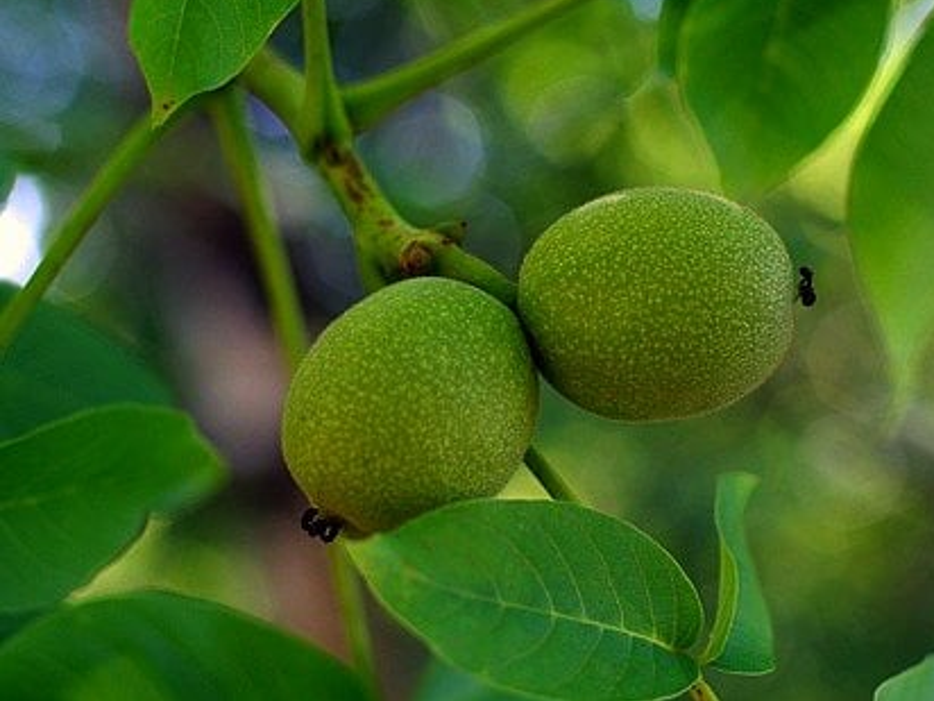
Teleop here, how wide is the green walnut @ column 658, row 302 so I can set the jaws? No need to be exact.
Somewhere near 4 centimeters.
